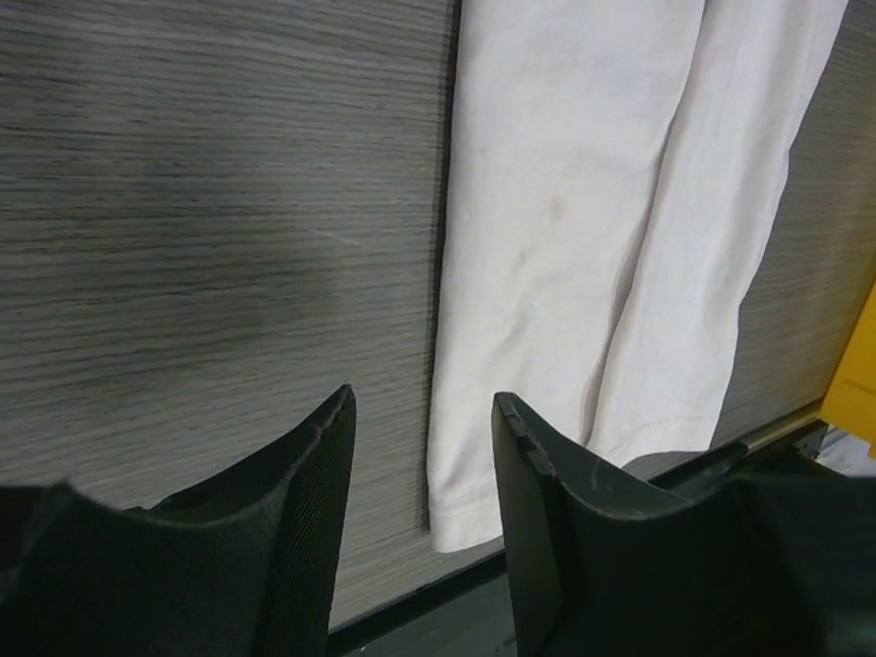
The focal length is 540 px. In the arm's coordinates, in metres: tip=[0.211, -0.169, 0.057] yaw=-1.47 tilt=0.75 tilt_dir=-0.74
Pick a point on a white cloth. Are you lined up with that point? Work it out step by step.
White cloth: pixel (576, 89)
Going straight down, the gripper lands at: (351, 341)
Gap right in the image ≈ 0.095 m
Gap up in the image ≈ 0.079 m
Image right, in the arm's axes = (cos(yaw), sin(yaw)) = (cos(-1.47), sin(-1.47)) = (0.101, -0.995)
Image up, in the arm's axes = (-sin(yaw), cos(yaw)) = (0.995, 0.101)
Move = gap right · image right + gap up · image up = 0.095 · (0.101, -0.995) + 0.079 · (0.995, 0.101) = (0.088, -0.087) m
Goal = tip + move = (0.211, -0.169) + (0.088, -0.087) = (0.299, -0.256) m
Length of the move = √(0.088² + (-0.087)²) = 0.124 m
Lined up (within 0.02 m)? 0.124 ≥ 0.02, so no
